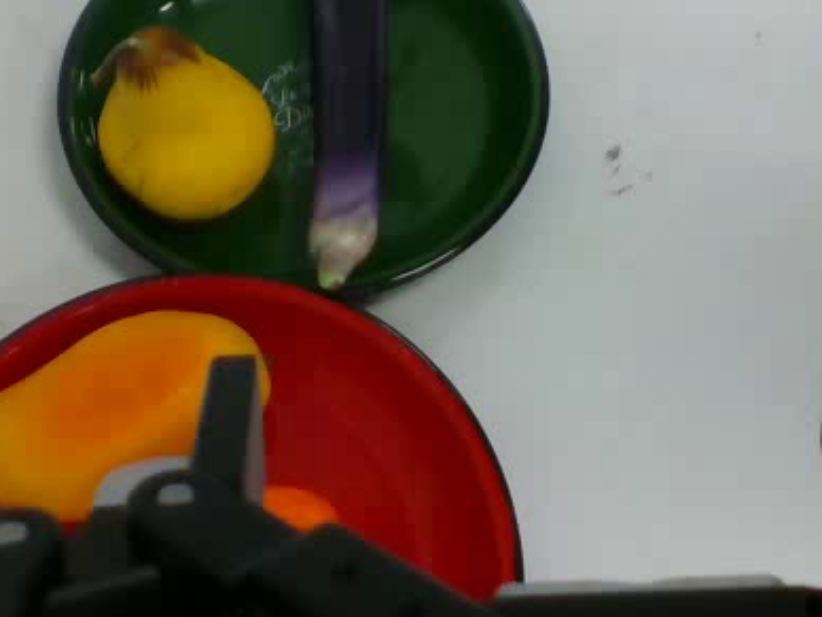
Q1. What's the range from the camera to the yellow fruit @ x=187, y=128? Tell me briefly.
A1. Close to 524 millimeters.

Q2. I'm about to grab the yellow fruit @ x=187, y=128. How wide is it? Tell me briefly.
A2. Somewhere near 74 millimeters.

